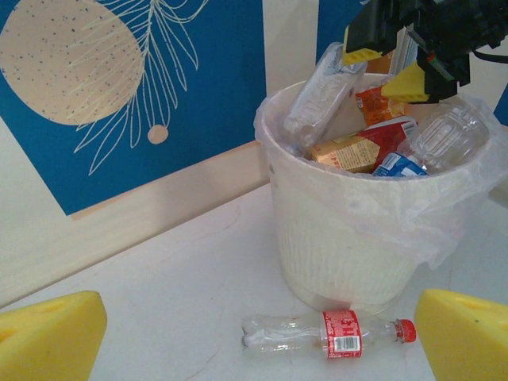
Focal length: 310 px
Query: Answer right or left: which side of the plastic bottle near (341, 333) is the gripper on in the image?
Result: left
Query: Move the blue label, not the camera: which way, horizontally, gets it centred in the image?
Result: left
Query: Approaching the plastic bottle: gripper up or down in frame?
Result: down
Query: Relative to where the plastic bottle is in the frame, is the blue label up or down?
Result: up
